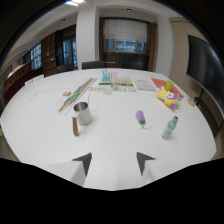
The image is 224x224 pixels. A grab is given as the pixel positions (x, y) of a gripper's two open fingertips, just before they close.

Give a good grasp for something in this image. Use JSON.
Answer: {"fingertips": [[170, 118], [175, 130]]}

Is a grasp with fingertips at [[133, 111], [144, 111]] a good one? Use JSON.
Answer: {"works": false, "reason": "misses"}

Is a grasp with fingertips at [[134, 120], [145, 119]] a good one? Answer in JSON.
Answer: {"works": true}

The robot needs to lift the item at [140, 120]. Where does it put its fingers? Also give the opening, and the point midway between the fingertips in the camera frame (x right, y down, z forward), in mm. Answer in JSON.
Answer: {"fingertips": [[132, 118], [146, 118]], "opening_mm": 76, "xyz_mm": [139, 28, 425]}

